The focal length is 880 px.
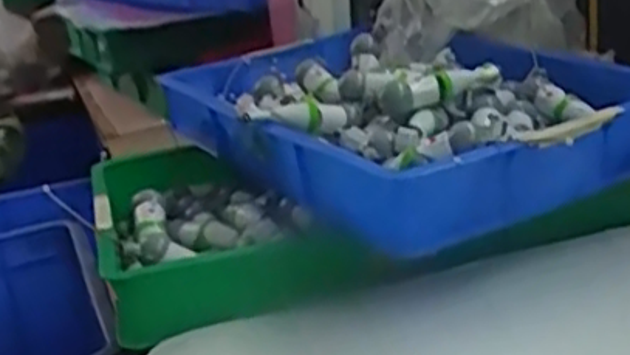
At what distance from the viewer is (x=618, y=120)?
31.57 inches

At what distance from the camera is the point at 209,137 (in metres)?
1.05

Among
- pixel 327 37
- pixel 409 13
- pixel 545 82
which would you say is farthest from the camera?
pixel 327 37

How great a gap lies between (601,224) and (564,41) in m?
0.34

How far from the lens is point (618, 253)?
823 millimetres

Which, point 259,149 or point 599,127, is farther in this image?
point 259,149

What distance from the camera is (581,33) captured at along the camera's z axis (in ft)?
3.82

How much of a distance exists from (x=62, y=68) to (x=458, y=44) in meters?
1.37

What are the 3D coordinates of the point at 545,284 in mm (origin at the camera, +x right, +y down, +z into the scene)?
(207, 96, 783)

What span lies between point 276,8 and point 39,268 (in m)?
0.59

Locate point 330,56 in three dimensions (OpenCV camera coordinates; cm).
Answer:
(2.3, -17.9, 130.7)

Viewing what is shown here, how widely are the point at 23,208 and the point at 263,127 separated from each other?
0.62m

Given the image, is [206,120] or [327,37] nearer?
[206,120]

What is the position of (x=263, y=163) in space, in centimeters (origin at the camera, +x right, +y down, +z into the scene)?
(-5.6, -1.5, 96.8)

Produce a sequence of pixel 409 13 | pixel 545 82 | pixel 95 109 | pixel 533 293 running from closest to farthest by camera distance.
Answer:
pixel 533 293 → pixel 545 82 → pixel 409 13 → pixel 95 109

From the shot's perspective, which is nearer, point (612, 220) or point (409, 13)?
point (612, 220)

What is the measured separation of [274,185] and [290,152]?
0.14m

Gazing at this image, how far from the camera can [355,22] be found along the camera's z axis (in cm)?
135.0

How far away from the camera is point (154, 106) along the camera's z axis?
1.70 meters

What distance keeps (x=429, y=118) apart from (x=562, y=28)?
0.31 m

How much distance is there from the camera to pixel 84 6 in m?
1.95

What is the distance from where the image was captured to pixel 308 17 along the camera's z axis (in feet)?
4.32

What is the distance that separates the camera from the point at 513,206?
79.5 cm
